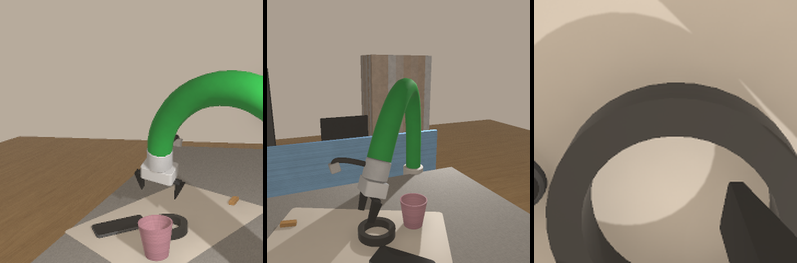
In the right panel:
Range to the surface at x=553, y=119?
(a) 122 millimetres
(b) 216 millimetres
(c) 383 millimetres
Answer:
(b) 216 millimetres
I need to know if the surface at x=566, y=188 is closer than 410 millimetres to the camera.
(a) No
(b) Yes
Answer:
(b) Yes
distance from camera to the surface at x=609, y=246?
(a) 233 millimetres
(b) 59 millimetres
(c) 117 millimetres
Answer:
(a) 233 millimetres
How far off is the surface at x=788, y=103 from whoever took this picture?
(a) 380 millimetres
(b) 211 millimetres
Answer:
(b) 211 millimetres
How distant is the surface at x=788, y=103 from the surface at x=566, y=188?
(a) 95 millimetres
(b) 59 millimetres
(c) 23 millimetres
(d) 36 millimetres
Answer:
(a) 95 millimetres
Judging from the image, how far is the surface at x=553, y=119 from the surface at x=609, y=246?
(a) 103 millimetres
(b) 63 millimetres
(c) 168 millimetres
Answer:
(b) 63 millimetres
